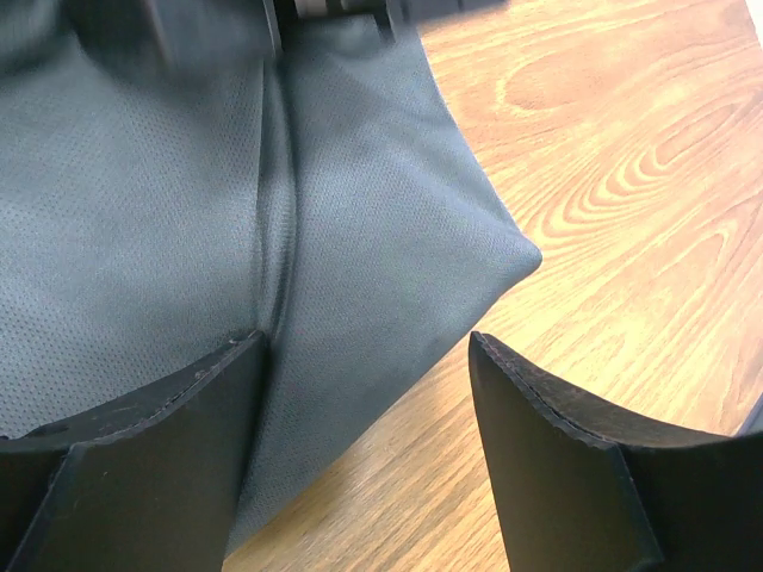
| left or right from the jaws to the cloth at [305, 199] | Left. |
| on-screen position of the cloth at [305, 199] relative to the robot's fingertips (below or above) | Above. |
